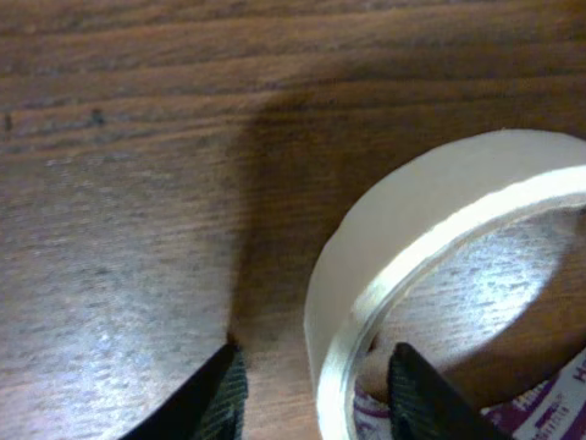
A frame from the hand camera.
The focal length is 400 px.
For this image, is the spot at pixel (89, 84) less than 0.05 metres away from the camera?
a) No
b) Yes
a
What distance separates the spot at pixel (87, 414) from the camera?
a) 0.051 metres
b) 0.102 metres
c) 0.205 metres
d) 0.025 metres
b
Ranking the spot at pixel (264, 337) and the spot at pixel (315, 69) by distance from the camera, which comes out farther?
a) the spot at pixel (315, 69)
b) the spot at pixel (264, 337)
b
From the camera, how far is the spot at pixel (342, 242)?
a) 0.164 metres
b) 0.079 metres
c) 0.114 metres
b
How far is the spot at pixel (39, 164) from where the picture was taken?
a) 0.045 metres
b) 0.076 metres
b
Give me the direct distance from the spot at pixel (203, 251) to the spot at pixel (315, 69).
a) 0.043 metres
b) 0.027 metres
a
